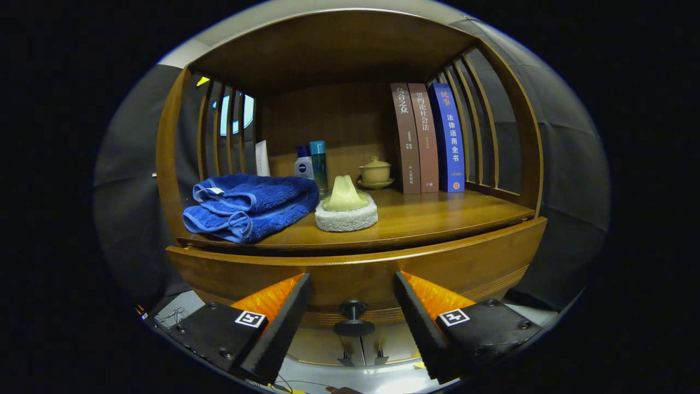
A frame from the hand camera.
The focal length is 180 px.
farther one between pixel 391,300 and pixel 282,239: pixel 282,239
pixel 369,265 observed depth (cm): 12.1
viewer distance to pixel 483,121 (cm): 23.6
pixel 237,119 distance to camera (cm): 33.4
distance camera to pixel 435,322 (cm): 6.4
pixel 369,265 to pixel 483,121 straight line (cm): 35.1
